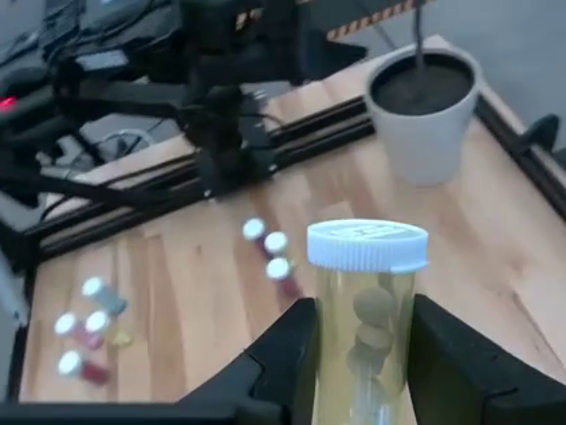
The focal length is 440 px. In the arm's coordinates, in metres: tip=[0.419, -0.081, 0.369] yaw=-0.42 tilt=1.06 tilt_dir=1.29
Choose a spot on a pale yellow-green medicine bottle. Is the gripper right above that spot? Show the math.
Pale yellow-green medicine bottle: pixel (366, 252)
Where the gripper would land: (353, 315)
Error right in the image ≈ 0.007 m
Error up in the image ≈ 0.001 m
Image right, in the arm's axes = (cos(yaw), sin(yaw)) = (cos(-0.42), sin(-0.42)) = (0.913, -0.408)
Image up, in the arm's axes = (-sin(yaw), cos(yaw)) = (0.408, 0.913)
Move = error right × image right + error up × image up = 0.007 × (0.913, -0.408) + 0.001 × (0.408, 0.913) = (0.007, -0.002) m
New position = tip + move = (0.419, -0.081) + (0.007, -0.002) = (0.426, -0.083) m
Length of the move = √(0.007² + (-0.002)²) = 0.007 m
Lined up (within 0.02 m)? 0.007 < 0.02, so yes
